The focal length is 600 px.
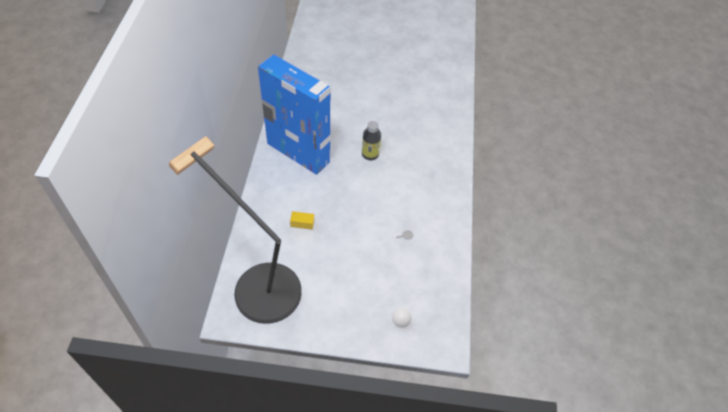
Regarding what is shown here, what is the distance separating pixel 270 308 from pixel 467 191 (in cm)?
61.2

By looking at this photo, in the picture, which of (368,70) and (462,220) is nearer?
(462,220)

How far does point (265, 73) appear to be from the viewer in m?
1.433

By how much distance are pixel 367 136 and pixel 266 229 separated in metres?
0.541

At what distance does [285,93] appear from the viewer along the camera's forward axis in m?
1.439

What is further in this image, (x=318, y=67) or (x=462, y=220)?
(x=318, y=67)

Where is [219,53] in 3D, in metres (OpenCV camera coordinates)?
(-0.390, -0.410, 1.606)

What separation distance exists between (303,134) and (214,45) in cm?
33.7

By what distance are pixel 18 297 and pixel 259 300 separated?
4.514 feet

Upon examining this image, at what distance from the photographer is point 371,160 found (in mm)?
1645

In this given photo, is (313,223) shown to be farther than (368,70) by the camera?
No

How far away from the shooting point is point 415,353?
1.331m

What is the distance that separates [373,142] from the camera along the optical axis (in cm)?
158.7

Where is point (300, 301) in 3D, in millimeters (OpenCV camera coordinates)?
(-148, 222, 1383)

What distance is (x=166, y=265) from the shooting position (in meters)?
1.402

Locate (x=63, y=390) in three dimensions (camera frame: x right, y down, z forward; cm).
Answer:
(-103.3, 63.2, 204.8)

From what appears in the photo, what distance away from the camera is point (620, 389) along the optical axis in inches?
84.71

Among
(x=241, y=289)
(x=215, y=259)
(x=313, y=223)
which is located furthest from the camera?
(x=215, y=259)

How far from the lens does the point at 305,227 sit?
59.00 inches

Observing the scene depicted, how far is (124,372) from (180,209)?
27.68 inches

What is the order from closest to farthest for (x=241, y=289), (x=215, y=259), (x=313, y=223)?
(x=241, y=289) → (x=313, y=223) → (x=215, y=259)

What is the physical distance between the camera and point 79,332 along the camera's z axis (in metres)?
2.170

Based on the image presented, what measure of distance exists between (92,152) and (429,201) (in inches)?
34.02
